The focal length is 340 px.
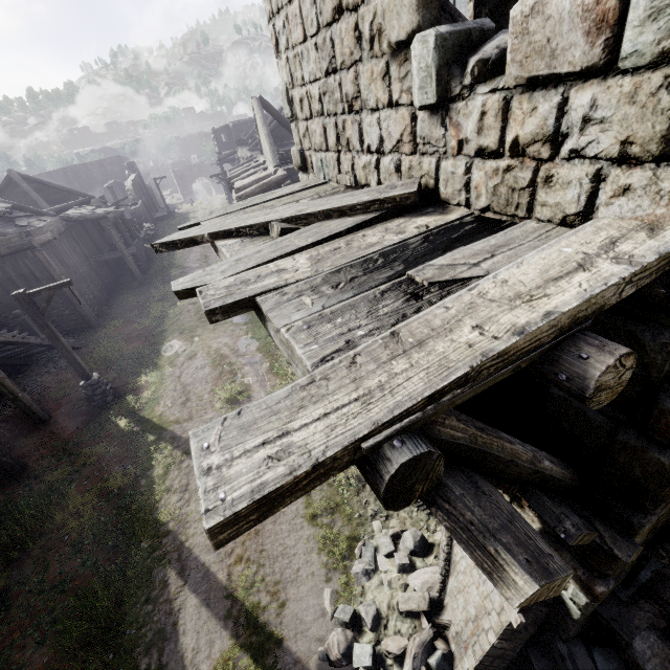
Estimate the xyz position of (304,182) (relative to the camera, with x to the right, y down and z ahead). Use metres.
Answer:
(-0.50, -2.46, 5.41)

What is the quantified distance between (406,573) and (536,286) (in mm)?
5936

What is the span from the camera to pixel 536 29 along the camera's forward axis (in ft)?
6.32

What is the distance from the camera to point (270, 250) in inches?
118

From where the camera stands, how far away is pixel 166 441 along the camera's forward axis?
1019 cm

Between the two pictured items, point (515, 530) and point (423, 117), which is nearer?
point (515, 530)

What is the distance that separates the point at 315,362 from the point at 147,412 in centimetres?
1231

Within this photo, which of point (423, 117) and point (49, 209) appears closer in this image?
point (423, 117)

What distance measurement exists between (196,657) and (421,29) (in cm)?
872

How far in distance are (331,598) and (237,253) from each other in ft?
19.5

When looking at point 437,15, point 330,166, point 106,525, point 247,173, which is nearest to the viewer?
point 437,15

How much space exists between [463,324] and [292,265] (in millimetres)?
1548

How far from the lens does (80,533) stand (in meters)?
8.07

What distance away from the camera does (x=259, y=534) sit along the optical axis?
7.07 metres

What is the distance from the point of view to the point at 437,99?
2.70 metres

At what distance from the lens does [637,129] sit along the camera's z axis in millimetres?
1743

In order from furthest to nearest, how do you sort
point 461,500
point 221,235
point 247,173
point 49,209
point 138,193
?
point 138,193, point 49,209, point 247,173, point 221,235, point 461,500

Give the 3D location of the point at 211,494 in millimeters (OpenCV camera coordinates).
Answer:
(-420, 545, 1145)

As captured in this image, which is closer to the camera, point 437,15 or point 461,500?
point 461,500

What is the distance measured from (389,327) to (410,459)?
2.51 feet

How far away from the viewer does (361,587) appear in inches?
230

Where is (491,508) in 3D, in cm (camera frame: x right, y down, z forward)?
(64, 71, 136)

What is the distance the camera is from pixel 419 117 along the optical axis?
304 centimetres
